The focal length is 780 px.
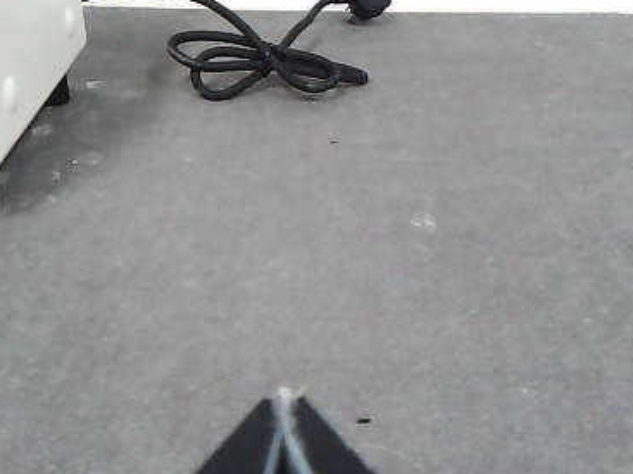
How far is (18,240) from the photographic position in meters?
0.384

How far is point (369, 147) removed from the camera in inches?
19.46

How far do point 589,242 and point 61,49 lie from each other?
0.334 m

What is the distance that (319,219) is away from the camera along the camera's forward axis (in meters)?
0.415

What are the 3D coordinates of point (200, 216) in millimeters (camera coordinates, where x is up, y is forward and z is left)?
(11, 412, 62)

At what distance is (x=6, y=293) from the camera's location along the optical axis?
13.66 inches

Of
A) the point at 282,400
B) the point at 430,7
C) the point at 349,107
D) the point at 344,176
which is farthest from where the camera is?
the point at 430,7

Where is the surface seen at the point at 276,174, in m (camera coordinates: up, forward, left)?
(0.037, 0.457, 0.023)

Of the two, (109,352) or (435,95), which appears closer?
(109,352)

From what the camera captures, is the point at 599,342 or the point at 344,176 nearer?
the point at 599,342

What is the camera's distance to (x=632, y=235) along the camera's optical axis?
1.350 ft

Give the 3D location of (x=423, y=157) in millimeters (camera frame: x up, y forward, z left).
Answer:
(49, 484, -66)

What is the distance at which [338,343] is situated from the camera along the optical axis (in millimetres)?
328

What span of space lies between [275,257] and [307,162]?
10.7 cm

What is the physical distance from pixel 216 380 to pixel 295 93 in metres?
0.307

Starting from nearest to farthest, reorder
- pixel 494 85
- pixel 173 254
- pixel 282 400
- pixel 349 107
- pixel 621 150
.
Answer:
pixel 282 400 → pixel 173 254 → pixel 621 150 → pixel 349 107 → pixel 494 85

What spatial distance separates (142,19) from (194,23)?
0.048 metres

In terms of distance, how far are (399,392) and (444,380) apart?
0.066 feet

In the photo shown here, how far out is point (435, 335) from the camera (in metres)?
0.335

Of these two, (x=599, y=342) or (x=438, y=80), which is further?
(x=438, y=80)

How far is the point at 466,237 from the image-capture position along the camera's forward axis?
404mm

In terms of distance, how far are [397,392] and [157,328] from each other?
0.106m

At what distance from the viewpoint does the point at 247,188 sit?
1.447 feet
